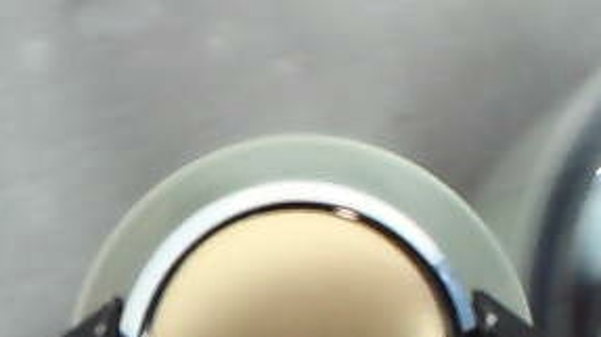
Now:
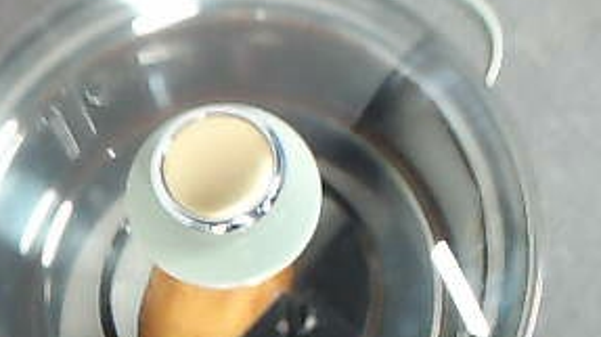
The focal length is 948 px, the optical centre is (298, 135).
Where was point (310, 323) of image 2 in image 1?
on the gripper
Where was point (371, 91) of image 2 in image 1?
out of view
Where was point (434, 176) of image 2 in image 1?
out of view
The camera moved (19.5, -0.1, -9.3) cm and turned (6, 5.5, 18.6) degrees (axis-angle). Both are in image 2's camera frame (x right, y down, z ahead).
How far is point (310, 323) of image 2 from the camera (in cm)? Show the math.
In image 1: it moves with the camera, so can't triangulate
Depth by eye ≈ 11.9 cm
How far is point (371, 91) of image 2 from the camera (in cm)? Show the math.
In image 1: out of view, so can't triangulate
Depth by eye ≈ 43.3 cm
